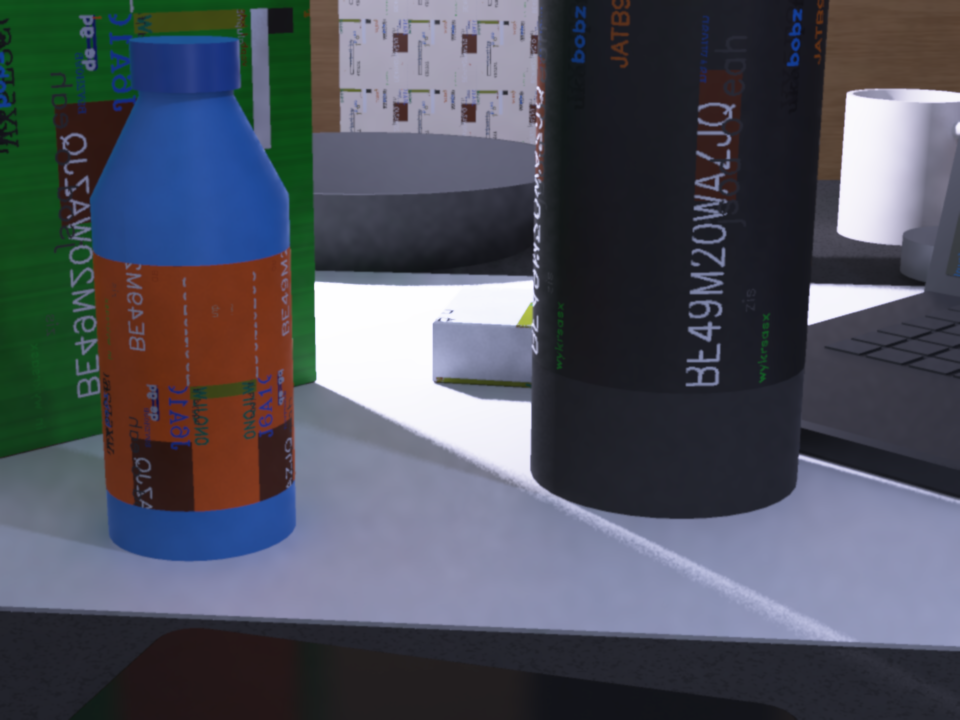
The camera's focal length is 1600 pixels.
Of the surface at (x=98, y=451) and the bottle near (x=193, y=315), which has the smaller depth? the bottle near (x=193, y=315)
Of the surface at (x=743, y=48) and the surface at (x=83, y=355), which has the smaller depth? the surface at (x=743, y=48)
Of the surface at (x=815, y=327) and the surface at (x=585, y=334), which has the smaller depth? the surface at (x=585, y=334)
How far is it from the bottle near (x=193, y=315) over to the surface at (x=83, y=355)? 131mm
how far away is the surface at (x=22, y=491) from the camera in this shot 507mm
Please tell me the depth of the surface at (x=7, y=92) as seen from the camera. 511mm
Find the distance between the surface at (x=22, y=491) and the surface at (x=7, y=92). 127mm
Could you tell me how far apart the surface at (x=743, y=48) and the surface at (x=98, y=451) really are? 254mm
